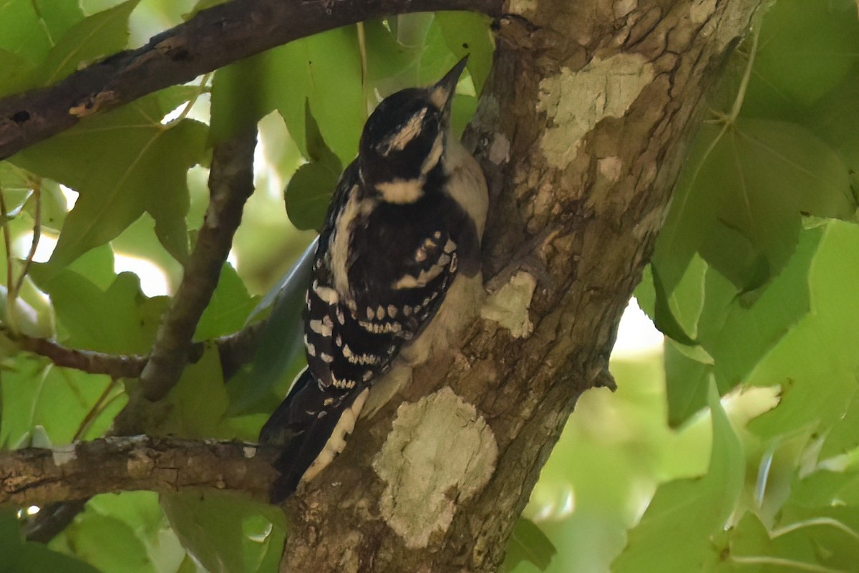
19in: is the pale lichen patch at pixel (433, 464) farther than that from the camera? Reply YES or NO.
NO.
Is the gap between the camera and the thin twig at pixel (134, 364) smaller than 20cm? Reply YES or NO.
NO.
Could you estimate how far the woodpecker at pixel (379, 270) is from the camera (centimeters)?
41.6cm.
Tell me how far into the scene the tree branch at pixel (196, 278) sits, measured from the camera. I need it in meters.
0.440m.
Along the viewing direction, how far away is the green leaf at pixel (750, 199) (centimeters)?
42.0cm.
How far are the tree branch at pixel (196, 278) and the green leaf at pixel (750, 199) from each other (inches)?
7.8in.
